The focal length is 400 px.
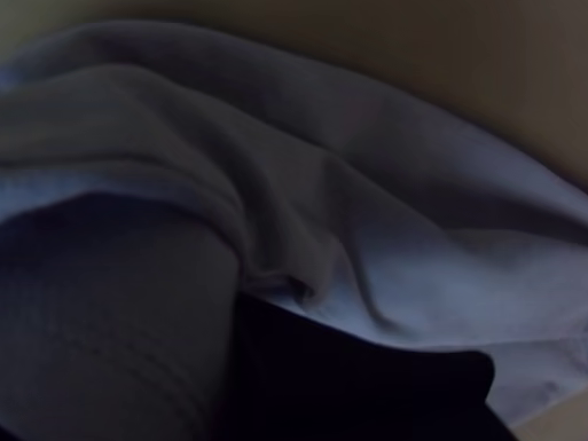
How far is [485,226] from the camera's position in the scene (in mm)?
168

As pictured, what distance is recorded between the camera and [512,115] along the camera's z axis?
18.7 centimetres

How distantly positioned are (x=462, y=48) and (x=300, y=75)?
0.099 metres

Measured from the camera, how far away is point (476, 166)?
160mm

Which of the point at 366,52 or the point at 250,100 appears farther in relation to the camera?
the point at 366,52

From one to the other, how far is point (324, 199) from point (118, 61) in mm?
77

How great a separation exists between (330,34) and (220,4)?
4.3 cm

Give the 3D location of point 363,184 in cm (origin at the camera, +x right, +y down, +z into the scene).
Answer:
(2.4, -1.2, 13.5)

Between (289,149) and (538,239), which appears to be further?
(538,239)

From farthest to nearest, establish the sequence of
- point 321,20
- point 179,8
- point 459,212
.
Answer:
point 459,212, point 321,20, point 179,8

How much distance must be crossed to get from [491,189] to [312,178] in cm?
9.4

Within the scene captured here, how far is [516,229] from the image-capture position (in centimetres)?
17.5

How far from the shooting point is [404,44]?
152 millimetres

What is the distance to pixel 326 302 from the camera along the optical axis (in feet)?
0.439

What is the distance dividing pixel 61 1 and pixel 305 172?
98 mm

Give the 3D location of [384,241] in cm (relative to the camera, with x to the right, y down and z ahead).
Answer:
(3.2, 0.8, 13.9)

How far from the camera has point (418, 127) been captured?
145 mm

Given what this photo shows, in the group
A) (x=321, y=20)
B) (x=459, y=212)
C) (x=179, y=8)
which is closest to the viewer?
(x=179, y=8)

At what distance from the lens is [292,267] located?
0.380 ft

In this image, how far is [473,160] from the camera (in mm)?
158

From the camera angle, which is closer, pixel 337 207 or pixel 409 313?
pixel 337 207

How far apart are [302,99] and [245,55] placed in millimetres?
23

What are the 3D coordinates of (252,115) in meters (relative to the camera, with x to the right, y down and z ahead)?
(-0.012, -0.032, 0.119)
